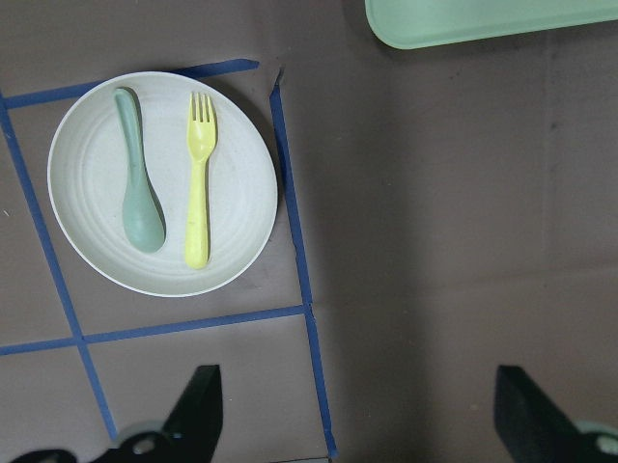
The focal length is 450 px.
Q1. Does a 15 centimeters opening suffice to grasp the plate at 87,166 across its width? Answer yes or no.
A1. no

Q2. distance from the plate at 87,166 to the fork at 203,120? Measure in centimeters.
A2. around 11.8 centimeters

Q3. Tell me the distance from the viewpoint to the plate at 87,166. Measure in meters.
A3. around 0.411 meters

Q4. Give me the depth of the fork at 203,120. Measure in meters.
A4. around 0.395 meters

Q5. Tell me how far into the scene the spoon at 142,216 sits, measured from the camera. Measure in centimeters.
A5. around 41.9 centimeters

